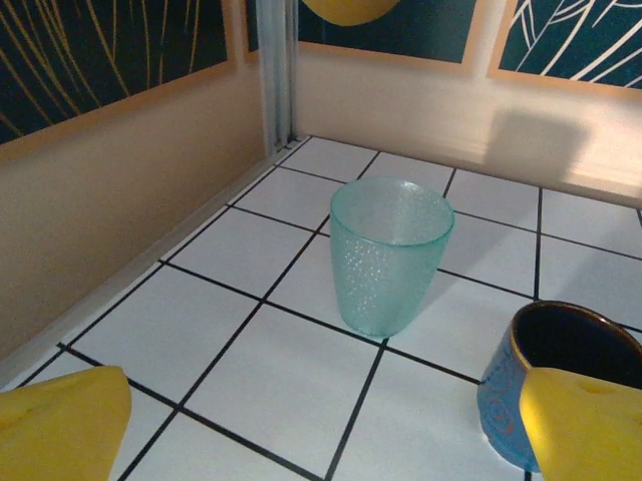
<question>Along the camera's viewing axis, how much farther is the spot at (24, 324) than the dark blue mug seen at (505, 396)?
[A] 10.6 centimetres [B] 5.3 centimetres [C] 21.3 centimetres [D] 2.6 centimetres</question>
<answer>[A] 10.6 centimetres</answer>
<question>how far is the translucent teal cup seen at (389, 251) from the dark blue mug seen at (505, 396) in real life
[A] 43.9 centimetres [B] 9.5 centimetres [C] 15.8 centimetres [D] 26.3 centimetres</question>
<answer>[B] 9.5 centimetres</answer>
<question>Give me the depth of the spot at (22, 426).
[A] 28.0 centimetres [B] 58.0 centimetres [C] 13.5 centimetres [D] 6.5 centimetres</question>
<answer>[D] 6.5 centimetres</answer>
